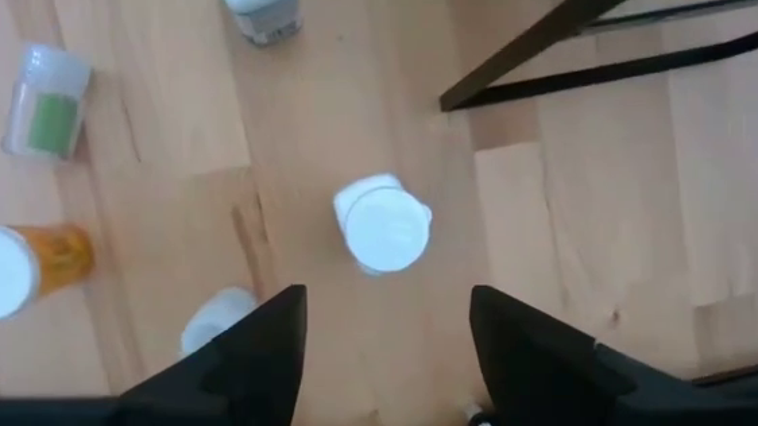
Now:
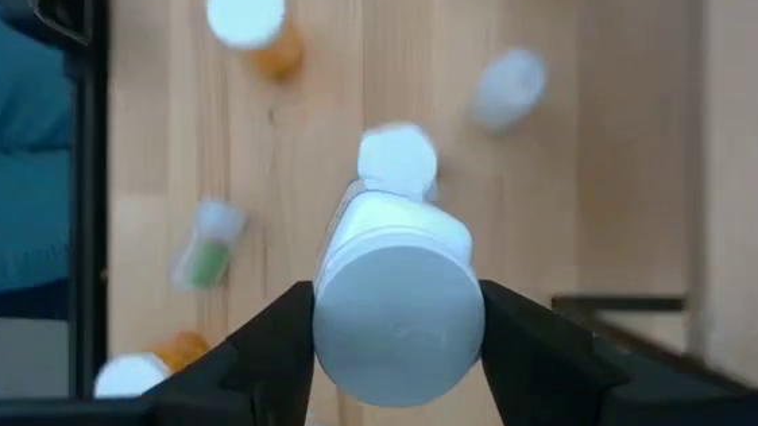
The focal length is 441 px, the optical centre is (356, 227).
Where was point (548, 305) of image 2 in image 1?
[438, 109]
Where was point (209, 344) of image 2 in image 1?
[88, 229]
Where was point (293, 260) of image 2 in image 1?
[162, 112]
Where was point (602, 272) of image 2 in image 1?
[484, 59]
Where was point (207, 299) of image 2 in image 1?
[70, 180]
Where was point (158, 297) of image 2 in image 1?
[10, 190]
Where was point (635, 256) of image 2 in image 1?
[512, 37]
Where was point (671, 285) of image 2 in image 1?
[548, 59]
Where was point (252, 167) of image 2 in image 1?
[87, 13]
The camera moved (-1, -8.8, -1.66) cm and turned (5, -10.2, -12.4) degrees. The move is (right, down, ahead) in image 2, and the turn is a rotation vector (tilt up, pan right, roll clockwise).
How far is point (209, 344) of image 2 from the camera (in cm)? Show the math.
In image 1: (88, 229)
Lens distortion: small
With the camera's turn undone = (88, 229) rotated by (-5, 10.2, 12.4) degrees = (187, 221)
Parallax in y = 221 - 344 = -123 px
Pixels from centre = 221 - 227 = -6 px
Depth = (focal length * move down - pixels from centre * move ahead) / parallax = (441 * (-8.8) - (-6) * (-1.66)) / (-123) = (-3880.8 - 9.96) / (-123) = -3890.76 / (-123) = 31.6 cm
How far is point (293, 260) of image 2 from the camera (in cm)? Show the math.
In image 1: (162, 112)
Lens distortion: small
With the camera's turn undone = (162, 112) rotated by (-5, 10.2, 12.4) degrees = (275, 129)
Parallax in y = 129 - 260 = -131 px
Pixels from centre = 129 - 227 = -98 px
Depth = (focal length * move down - pixels from centre * move ahead) / parallax = (441 * (-8.8) - (-98) * (-1.66)) / (-131) = (-3880.8 - 162.68) / (-131) = -4043.48 / (-131) = 30.9 cm
